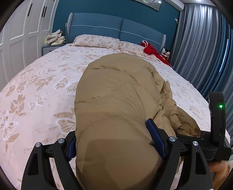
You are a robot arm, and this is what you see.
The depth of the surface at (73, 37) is 114.4 centimetres.
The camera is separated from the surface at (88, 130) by 8.9 centimetres.
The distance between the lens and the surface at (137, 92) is 14.2 centimetres.
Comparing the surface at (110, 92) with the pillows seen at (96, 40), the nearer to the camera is the surface at (110, 92).
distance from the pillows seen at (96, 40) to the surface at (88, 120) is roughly 125.7 centimetres
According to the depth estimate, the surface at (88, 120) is 9.8 centimetres from the camera.
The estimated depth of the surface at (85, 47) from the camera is 95.3 centimetres.
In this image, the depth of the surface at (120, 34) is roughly 131.1 centimetres.
